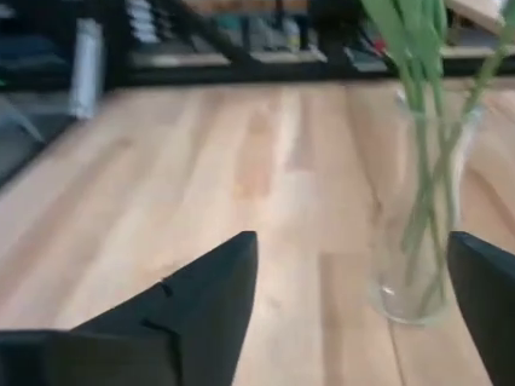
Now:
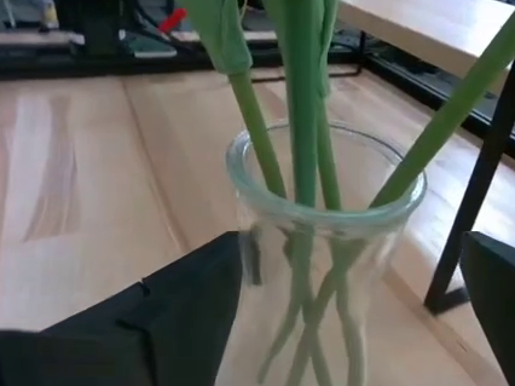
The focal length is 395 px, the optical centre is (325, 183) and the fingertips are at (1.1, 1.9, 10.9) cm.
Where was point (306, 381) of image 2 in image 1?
[424, 245]
